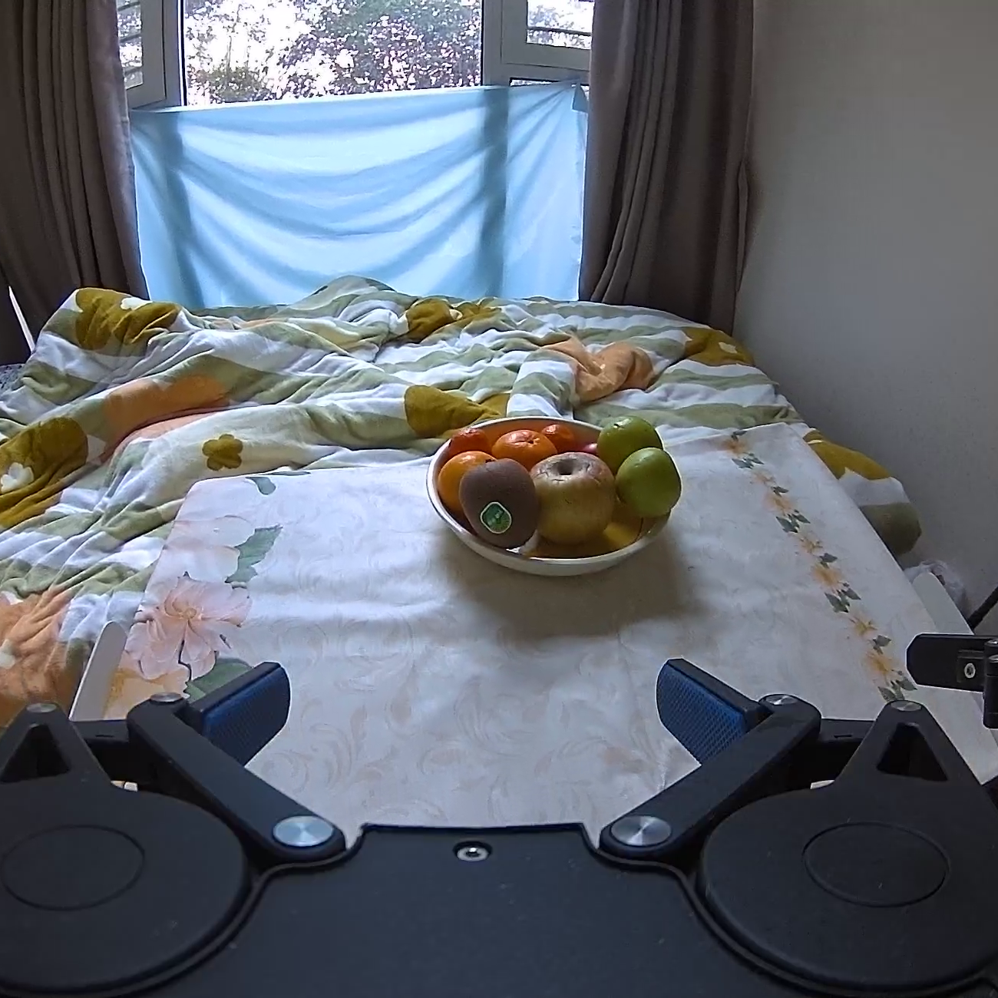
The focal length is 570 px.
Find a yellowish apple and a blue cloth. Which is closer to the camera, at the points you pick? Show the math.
Yellowish apple: pixel (573, 497), depth ≈ 39.5 cm
Blue cloth: pixel (356, 199), depth ≈ 135.6 cm
Comparison: 39.5 < 135.6
Answer: yellowish apple
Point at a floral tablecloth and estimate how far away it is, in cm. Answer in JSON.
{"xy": [442, 652], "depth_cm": 36.5}
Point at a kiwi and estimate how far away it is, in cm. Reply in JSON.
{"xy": [499, 503], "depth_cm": 37.5}
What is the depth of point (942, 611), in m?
0.350
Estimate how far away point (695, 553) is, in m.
0.437
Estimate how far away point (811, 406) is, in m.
1.123
